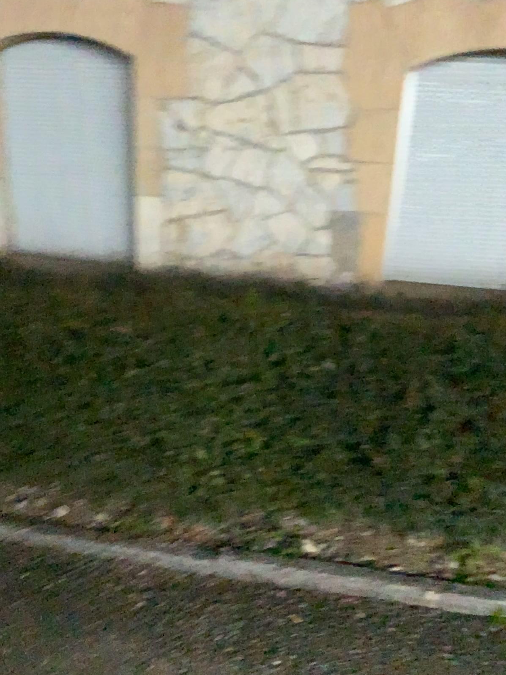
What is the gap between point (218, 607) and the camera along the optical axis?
199 cm

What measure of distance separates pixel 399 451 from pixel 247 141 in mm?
3370

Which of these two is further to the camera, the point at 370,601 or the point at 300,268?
the point at 300,268

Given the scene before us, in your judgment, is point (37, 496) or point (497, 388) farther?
point (37, 496)

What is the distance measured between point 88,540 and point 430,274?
325 centimetres

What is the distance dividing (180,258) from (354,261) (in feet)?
4.20

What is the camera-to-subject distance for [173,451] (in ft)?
7.02

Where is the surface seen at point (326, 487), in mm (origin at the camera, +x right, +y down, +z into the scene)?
(224, 459, 2056)

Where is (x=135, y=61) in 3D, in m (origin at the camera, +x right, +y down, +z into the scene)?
(-0.84, -1.97, 4.80)

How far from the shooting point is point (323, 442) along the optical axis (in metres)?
2.01

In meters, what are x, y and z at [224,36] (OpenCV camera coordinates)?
(-0.19, -2.06, 4.61)

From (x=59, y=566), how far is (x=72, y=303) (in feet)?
2.79

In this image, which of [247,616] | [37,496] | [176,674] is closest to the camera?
[176,674]

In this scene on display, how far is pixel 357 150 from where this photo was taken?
4.72 m

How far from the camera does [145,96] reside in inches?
190

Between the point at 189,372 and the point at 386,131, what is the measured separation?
3237 mm

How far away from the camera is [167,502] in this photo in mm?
2232

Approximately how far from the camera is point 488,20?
170 inches

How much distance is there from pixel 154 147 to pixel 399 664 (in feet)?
13.0

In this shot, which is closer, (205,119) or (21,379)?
(21,379)

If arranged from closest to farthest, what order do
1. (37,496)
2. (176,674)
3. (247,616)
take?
(176,674) → (247,616) → (37,496)

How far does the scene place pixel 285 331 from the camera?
6.63 ft

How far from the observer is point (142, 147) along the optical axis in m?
4.89
